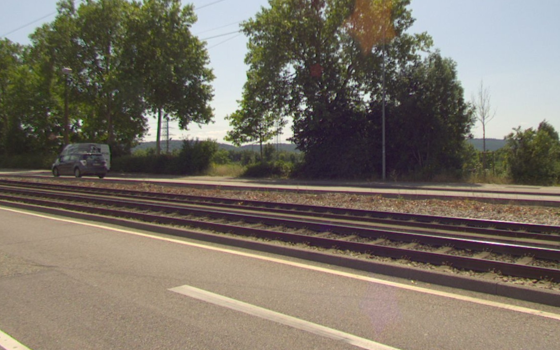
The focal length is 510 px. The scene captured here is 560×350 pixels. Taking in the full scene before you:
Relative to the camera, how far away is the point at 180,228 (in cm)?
1161

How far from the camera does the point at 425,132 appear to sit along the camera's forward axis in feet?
97.6

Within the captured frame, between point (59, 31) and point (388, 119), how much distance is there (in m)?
31.8

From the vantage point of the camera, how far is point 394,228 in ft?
37.0

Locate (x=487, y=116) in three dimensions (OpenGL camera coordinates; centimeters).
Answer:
(1187, 324, -2802)

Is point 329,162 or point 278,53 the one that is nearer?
point 278,53

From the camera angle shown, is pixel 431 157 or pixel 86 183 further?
pixel 431 157

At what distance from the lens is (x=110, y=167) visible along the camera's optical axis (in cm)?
3222

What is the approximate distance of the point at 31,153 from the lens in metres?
68.2

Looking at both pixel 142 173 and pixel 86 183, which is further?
pixel 142 173

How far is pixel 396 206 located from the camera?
1476 centimetres

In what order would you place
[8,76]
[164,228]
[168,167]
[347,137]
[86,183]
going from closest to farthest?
1. [164,228]
2. [86,183]
3. [347,137]
4. [168,167]
5. [8,76]

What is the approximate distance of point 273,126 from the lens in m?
37.1

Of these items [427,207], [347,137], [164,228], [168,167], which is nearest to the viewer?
[164,228]

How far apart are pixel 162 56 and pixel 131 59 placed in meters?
3.08

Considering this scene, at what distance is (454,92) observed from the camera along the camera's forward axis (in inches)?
1134

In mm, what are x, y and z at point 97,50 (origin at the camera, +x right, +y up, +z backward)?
(-17624, 11750, -49978)

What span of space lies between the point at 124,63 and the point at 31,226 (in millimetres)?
35840

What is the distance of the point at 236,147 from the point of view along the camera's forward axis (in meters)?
39.8

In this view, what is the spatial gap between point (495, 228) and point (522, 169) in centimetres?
1731

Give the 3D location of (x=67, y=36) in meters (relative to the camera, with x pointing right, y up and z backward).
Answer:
(-19.25, 12.24, -47.00)

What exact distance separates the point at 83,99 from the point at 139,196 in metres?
31.6

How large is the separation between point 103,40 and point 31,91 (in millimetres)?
17648
